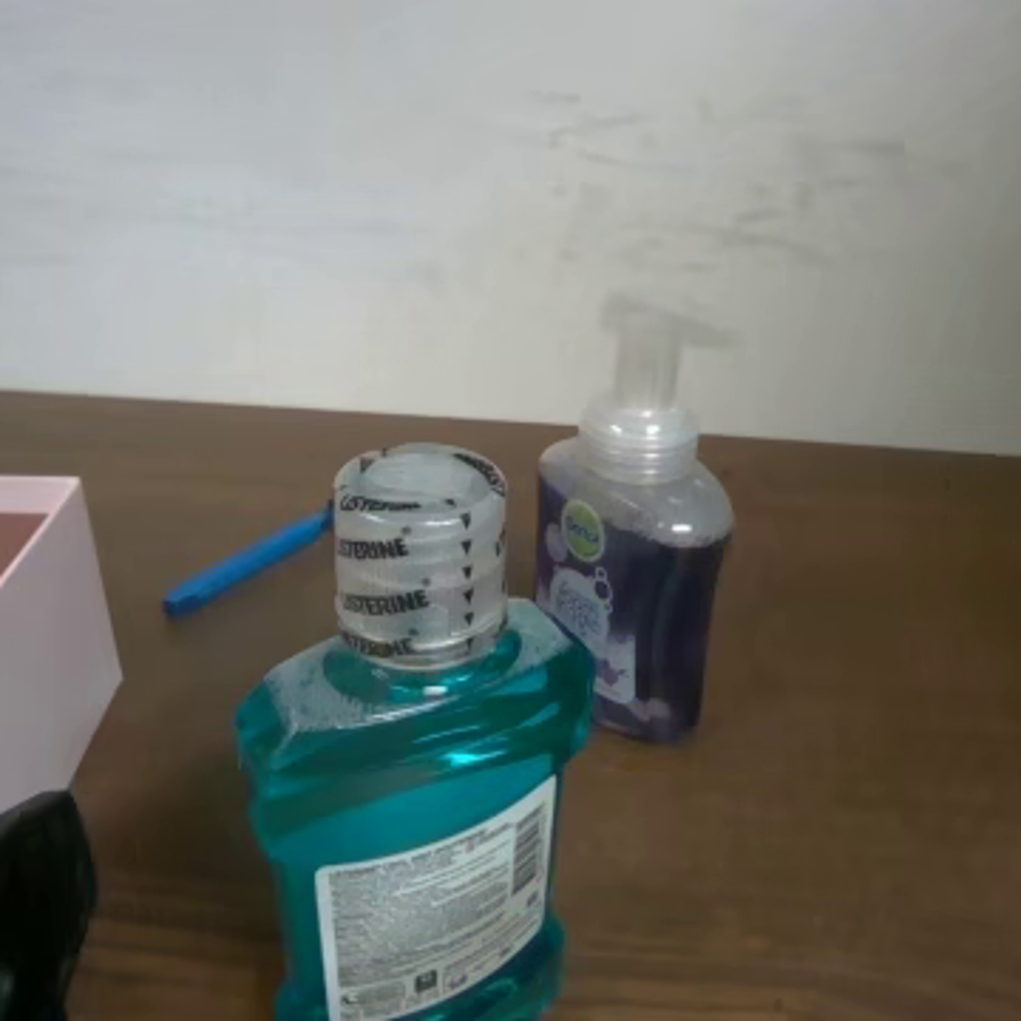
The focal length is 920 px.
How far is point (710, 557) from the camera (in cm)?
31.9
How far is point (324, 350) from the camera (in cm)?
61.3
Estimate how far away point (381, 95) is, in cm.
53.5
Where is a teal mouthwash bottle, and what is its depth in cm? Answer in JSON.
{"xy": [412, 724], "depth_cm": 17.3}
